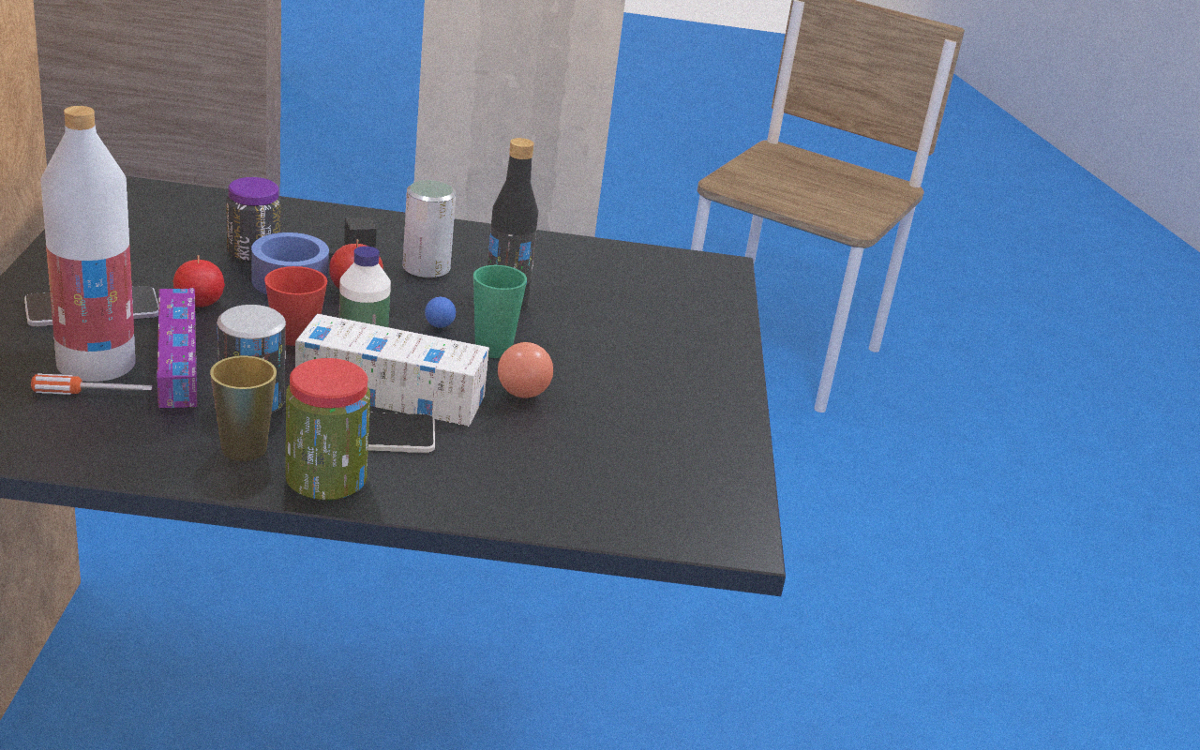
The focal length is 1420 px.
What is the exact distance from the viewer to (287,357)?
1730mm

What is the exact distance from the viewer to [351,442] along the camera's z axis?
1.460 metres

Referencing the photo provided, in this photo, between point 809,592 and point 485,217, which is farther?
point 485,217

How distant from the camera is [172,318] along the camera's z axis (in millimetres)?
1696

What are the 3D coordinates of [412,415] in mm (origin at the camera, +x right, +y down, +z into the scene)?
(-216, 47, 1636)

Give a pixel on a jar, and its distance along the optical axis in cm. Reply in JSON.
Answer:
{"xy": [327, 428], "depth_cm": 143.9}

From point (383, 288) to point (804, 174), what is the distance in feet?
6.221

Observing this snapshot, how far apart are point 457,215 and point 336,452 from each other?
2289 millimetres

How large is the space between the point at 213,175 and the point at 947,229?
221.0cm

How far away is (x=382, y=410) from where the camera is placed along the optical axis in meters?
1.654

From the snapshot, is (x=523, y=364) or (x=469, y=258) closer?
(x=523, y=364)

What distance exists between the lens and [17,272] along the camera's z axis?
6.009 ft

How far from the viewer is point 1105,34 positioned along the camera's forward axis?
16.146 feet

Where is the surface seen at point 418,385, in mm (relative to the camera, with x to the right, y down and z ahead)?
(-208, 12, 1632)

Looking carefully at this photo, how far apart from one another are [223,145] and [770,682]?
2148 millimetres

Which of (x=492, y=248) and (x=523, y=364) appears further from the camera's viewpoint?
(x=492, y=248)

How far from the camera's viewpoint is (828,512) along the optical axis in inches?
118.49

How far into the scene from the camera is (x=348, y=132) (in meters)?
4.519

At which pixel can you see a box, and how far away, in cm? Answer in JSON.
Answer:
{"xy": [176, 349], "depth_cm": 163.6}
